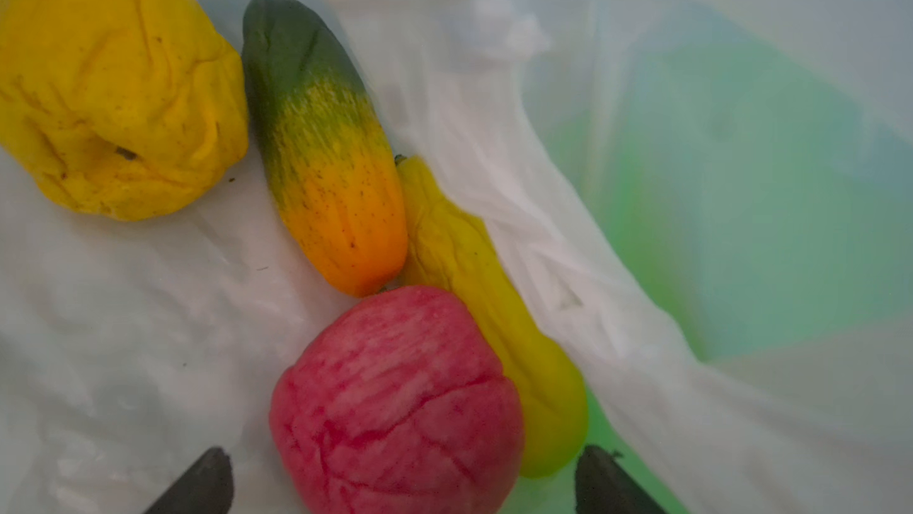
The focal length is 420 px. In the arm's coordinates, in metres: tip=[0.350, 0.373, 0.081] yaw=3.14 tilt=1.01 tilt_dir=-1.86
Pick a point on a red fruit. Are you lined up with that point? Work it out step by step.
Red fruit: pixel (396, 429)
Spot straight below the gripper: (371, 467)
Offset right in the image ≈ 0.005 m
Offset up in the image ≈ 0.008 m
Image right, in the arm's axes = (cos(yaw), sin(yaw)) = (cos(3.14), sin(3.14)) = (-1.000, 0.002)
Image up, in the arm's axes = (-sin(yaw), cos(yaw)) = (-0.002, -1.000)
Move = offset right × image right + offset up × image up = 0.005 × (-1.000, 0.002) + 0.008 × (-0.002, -1.000) = (-0.005, -0.008) m
Goal = tip + move = (0.350, 0.373) + (-0.005, -0.008) = (0.345, 0.365) m
Length of the move = √((-0.005)² + (-0.008)²) = 0.009 m
Lined up (within 0.02 m)? 0.009 < 0.02, so yes
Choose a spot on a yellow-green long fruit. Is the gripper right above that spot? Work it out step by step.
Yellow-green long fruit: pixel (497, 332)
Spot straight below the gripper: (371, 467)
Offset right in the image ≈ 0.042 m
Offset up in the image ≈ 0.036 m
Image right, in the arm's axes = (cos(yaw), sin(yaw)) = (cos(3.14), sin(3.14)) = (-1.000, 0.002)
Image up, in the arm's axes = (-sin(yaw), cos(yaw)) = (-0.002, -1.000)
Move = offset right × image right + offset up × image up = 0.042 × (-1.000, 0.002) + 0.036 × (-0.002, -1.000) = (-0.042, -0.036) m
Goal = tip + move = (0.350, 0.373) + (-0.042, -0.036) = (0.308, 0.337) m
Length of the move = √((-0.042)² + (-0.036)²) = 0.055 m
Lined up (within 0.02 m)? 0.055 ≥ 0.02, so no
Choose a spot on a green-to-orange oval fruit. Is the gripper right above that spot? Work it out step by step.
Green-to-orange oval fruit: pixel (324, 149)
Spot straight below the gripper: (371, 467)
Offset right in the image ≈ -0.020 m
Offset up in the image ≈ 0.086 m
Image right, in the arm's axes = (cos(yaw), sin(yaw)) = (cos(3.14), sin(3.14)) = (-1.000, 0.002)
Image up, in the arm's axes = (-sin(yaw), cos(yaw)) = (-0.002, -1.000)
Move = offset right × image right + offset up × image up = -0.020 × (-1.000, 0.002) + 0.086 × (-0.002, -1.000) = (0.020, -0.086) m
Goal = tip + move = (0.350, 0.373) + (0.020, -0.086) = (0.370, 0.287) m
Length of the move = √(0.020² + (-0.086)²) = 0.088 m
Lined up (within 0.02 m)? 0.088 ≥ 0.02, so no
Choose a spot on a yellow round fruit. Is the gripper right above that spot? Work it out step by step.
Yellow round fruit: pixel (108, 79)
Spot straight below the gripper: (371, 467)
Offset right in the image ≈ -0.079 m
Offset up in the image ≈ 0.083 m
Image right, in the arm's axes = (cos(yaw), sin(yaw)) = (cos(3.14), sin(3.14)) = (-1.000, 0.002)
Image up, in the arm's axes = (-sin(yaw), cos(yaw)) = (-0.002, -1.000)
Move = offset right × image right + offset up × image up = -0.079 × (-1.000, 0.002) + 0.083 × (-0.002, -1.000) = (0.079, -0.083) m
Goal = tip + move = (0.350, 0.373) + (0.079, -0.083) = (0.429, 0.290) m
Length of the move = √(0.079² + (-0.083)²) = 0.115 m
Lined up (within 0.02 m)? 0.115 ≥ 0.02, so no
